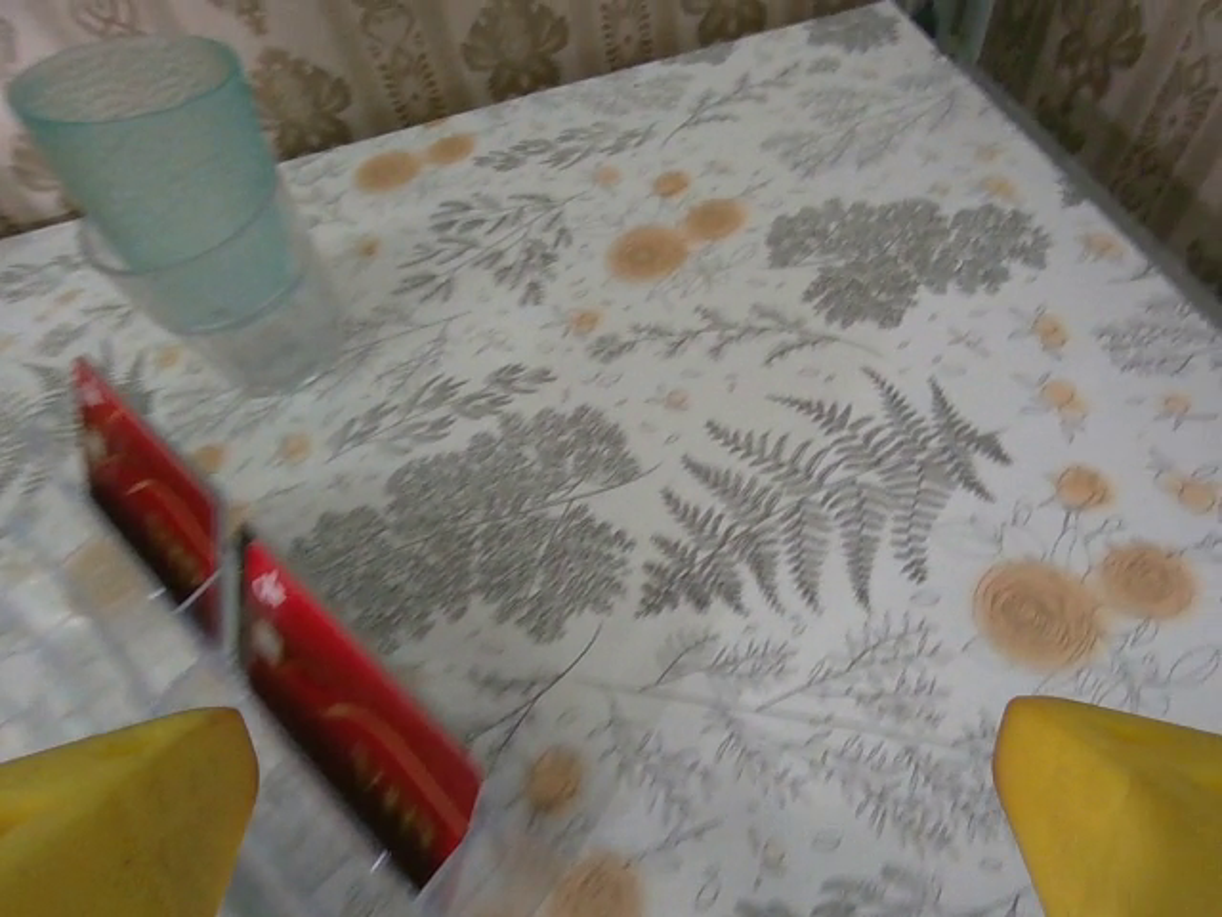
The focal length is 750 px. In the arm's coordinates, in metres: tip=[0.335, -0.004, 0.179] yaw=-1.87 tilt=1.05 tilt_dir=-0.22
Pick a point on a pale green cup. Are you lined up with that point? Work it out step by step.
Pale green cup: pixel (172, 182)
Spot straight below the gripper: (701, 878)
Gap right in the picture ≈ -0.165 m
Gap up in the picture ≈ 0.213 m
Picture right, in the arm's axes = (cos(yaw), sin(yaw)) = (cos(-1.87), sin(-1.87)) = (-0.295, -0.956)
Picture up, in the arm's axes = (-sin(yaw), cos(yaw)) = (0.956, -0.295)
Move = gap right · picture right + gap up · picture up = -0.165 · (-0.295, -0.956) + 0.213 · (0.956, -0.295) = (0.252, 0.095) m
New position = tip + move = (0.335, -0.004) + (0.252, 0.095) = (0.587, 0.091) m
Distance to move = √(0.252² + 0.095²) = 0.269 m
Lined up (within 0.02 m)? 0.269 ≥ 0.02, so no
